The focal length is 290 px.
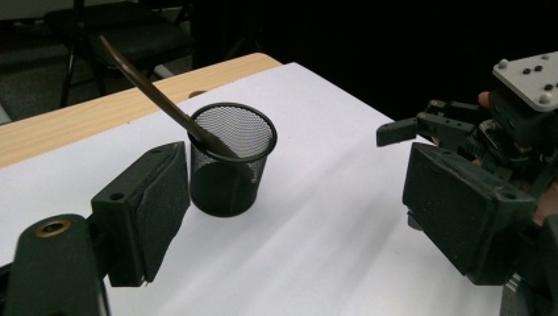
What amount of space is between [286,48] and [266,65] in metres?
0.905

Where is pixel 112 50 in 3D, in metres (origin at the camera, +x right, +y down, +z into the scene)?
(-0.108, -0.070, 0.184)

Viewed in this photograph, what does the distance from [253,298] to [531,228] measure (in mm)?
251

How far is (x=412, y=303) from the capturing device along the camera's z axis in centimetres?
30.7

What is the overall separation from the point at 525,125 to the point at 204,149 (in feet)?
0.825

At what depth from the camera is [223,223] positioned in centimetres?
32.4

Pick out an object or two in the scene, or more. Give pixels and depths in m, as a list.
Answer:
- cup (227,161): 0.259 m

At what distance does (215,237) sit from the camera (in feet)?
1.014

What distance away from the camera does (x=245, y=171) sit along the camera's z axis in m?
0.281

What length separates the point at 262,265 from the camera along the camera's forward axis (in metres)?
0.300

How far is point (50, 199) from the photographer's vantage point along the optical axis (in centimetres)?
29.7

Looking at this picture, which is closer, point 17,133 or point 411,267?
point 411,267

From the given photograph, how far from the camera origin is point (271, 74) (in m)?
0.588

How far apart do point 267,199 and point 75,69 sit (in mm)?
1534

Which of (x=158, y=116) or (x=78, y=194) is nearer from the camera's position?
(x=78, y=194)

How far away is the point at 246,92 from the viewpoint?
518 millimetres

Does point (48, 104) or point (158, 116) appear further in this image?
point (48, 104)

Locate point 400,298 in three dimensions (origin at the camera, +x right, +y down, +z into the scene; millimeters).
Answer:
(132, 152, 308)
